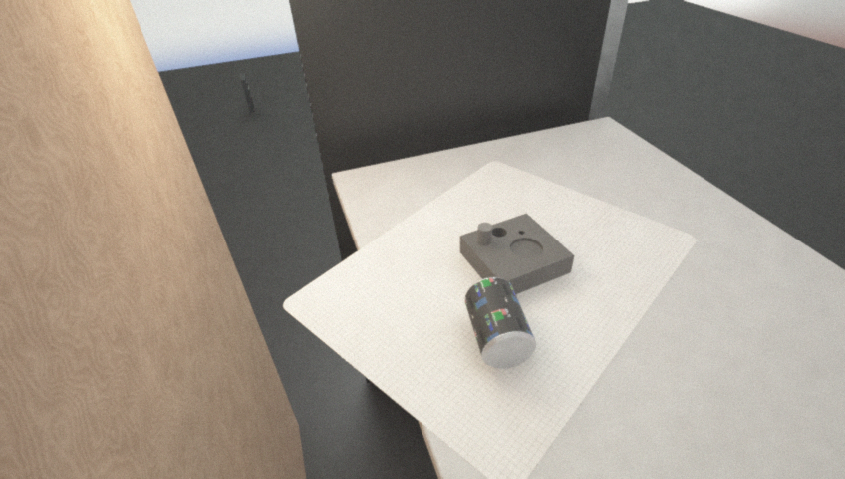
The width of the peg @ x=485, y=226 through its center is 0.9 inches.
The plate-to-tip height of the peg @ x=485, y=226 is 1.3 inches.
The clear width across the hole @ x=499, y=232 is 1.1 inches.
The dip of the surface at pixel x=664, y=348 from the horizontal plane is 0°.
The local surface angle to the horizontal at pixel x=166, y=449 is 90°.
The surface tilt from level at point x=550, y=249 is 0°.
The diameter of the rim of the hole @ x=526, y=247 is 2.1 inches.
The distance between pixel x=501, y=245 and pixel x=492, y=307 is 6.9 inches.
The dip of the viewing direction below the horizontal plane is 39°.
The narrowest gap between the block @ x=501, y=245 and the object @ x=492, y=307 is 0.6 inches.
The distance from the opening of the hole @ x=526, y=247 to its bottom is 0.3 inches.
